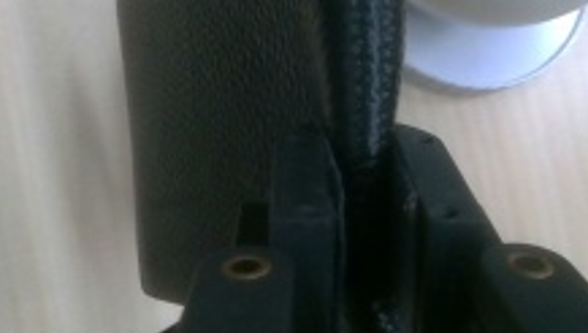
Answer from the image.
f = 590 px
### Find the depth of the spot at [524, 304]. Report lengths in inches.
2.5 inches

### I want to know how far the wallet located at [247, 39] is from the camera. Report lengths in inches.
4.7 inches

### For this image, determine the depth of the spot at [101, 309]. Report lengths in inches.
8.5 inches

